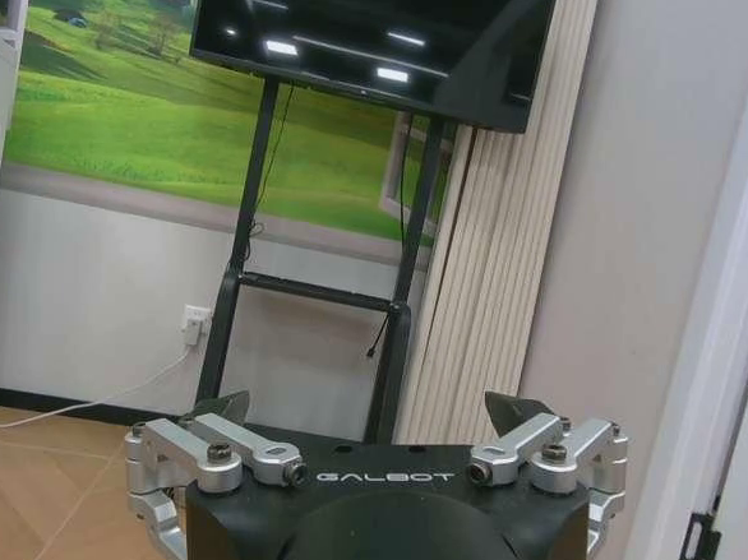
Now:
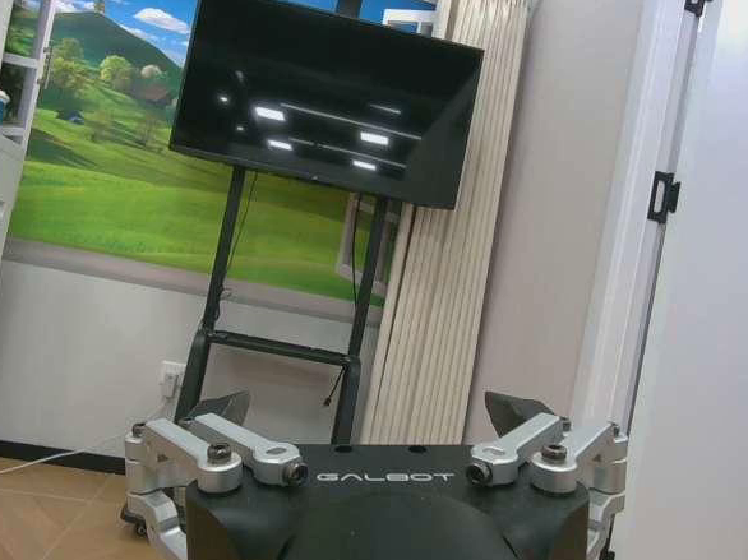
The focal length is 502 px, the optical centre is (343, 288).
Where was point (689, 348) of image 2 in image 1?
out of view
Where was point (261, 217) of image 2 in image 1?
[295, 142]
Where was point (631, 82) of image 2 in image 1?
out of view
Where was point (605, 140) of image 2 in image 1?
[738, 40]
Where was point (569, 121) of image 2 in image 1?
[679, 22]
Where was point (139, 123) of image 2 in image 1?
[152, 26]
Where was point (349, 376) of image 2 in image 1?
[395, 326]
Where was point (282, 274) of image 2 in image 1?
[319, 210]
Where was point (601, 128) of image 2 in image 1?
[733, 24]
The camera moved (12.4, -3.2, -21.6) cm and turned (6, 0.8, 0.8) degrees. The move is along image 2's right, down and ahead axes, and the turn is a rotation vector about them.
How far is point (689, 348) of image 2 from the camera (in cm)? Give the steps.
In image 1: out of view, so can't triangulate
Depth ≈ 116.6 cm
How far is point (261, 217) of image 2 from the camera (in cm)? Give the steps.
In image 1: (295, 142)
Lens distortion: small
Corrected for the turn = (295, 142) rotated by (-6, -0.8, -0.8) degrees = (288, 198)
Disparity in x = 288 − 261 = 27 px
Pixels from centre = 288 − 343 = -55 px
Depth = (focal length × move right − pixels from centre × move ahead) ÷ disparity = (502 × 12.4 − (-55) × (-21.6)) ÷ 27 = (6224.8 − 1188) ÷ 27 = 5036.8 ÷ 27 = 186.5 cm
